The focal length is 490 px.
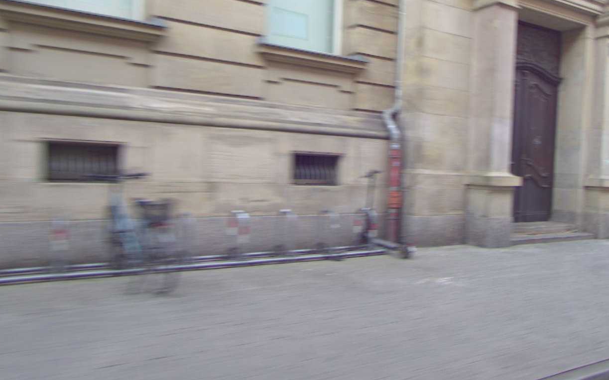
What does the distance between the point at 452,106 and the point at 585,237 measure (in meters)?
3.96

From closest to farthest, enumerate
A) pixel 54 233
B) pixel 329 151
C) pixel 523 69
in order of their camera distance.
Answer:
pixel 54 233
pixel 329 151
pixel 523 69

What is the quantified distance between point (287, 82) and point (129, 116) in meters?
2.52

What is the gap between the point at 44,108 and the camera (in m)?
5.95

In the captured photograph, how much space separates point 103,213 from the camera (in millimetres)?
5691

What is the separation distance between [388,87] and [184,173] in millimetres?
4015

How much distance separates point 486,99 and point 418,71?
4.41 feet

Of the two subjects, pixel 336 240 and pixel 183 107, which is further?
pixel 336 240

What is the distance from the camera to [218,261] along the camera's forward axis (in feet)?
21.0

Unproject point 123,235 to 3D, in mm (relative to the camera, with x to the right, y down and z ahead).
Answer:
(-2025, 487, 5581)

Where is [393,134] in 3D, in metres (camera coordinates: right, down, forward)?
(1.54, -0.93, 8.38)

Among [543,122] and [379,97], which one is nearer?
[379,97]

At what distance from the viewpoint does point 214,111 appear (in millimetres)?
7031

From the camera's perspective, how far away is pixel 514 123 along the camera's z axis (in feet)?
33.3

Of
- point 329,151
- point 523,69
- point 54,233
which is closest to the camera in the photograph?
point 54,233

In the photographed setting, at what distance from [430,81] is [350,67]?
1.41m

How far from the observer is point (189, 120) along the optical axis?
6806 millimetres

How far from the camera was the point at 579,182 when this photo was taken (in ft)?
33.8

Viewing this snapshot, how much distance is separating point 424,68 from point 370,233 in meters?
2.95

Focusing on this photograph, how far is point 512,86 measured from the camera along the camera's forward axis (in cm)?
994

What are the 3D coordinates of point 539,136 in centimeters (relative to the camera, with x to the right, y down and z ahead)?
(512, -113, 1051)

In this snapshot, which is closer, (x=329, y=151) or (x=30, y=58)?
(x=30, y=58)

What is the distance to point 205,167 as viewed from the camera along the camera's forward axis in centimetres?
693
